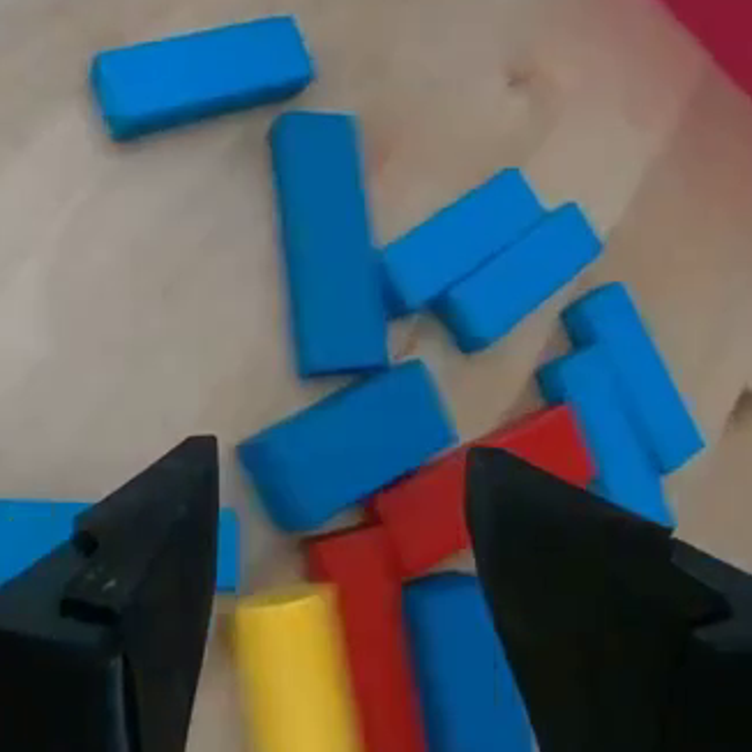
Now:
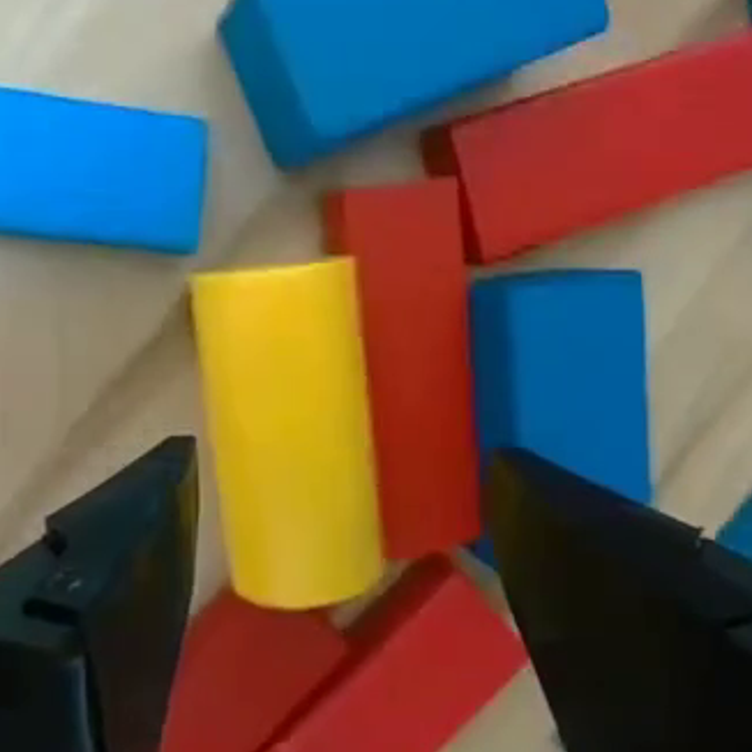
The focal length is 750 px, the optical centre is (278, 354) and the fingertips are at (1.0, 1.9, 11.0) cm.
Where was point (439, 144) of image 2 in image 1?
[369, 505]
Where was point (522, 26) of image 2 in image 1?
[409, 445]
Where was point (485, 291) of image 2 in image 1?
[410, 594]
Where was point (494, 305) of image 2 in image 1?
[416, 605]
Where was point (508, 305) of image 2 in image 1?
[423, 603]
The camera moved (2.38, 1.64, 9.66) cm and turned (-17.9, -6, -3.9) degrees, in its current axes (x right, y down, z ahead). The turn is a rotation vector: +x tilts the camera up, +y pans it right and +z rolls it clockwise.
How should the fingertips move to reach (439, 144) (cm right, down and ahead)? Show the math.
Match in image 1: (369, 505)
Lens distortion: small
Corrected for the turn = (369, 505) rotated by (17.9, 6, 3.9) degrees = (446, 277)
Parallax in y = 277 - 144 = 133 px
Pixels from centre = 277 - 354 = -77 px
Depth = (focal length * move down - pixels from centre * move ahead) / parallax = (750 * 1.64 - (-77) * 9.66) / 133 = (1230 - (-743.82)) / 133 = 1973.82 / 133 = 14.8 cm
Right of the camera = (x - centre x) * depth / focal length = (439 - 278) * 14.8 / 750 = 3.2 cm
Down from the camera = (y - centre y) * depth / focal length = (144 - 354) * 14.8 / 750 = -4.1 cm
From the fingertips = (right, down, depth) - fingertips = (3.2, -4.1, 14.8) - (1.0, 1.9, 11.0) = (2.2, -6.0, 3.8) cm
If I closed now, would that point be between the fingertips? no
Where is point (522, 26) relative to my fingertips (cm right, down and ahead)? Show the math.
Match in image 1: (409, 445)
Lens distortion: small
Corrected for the turn = (409, 445) rotated by (17.9, 6, 3.9) degrees = (495, 220)
Parallax in y = 220 - 26 = 194 px
Pixels from centre = 220 - 354 = -134 px
Depth = (focal length * move down - pixels from centre * move ahead) / parallax = (750 * 1.64 - (-134) * 9.66) / 194 = (1230 - (-1294.44)) / 194 = 2524.44 / 194 = 13.0 cm
Right of the camera = (x - centre x) * depth / focal length = (522 - 278) * 13.0 / 750 = 4.2 cm
Down from the camera = (y - centre y) * depth / focal length = (26 - 354) * 13.0 / 750 = -5.7 cm
From the fingertips = (right, down, depth) - fingertips = (4.2, -5.7, 13.0) - (1.0, 1.9, 11.0) = (3.2, -7.6, 2.0) cm
If I closed now, would that point be between the fingertips? no
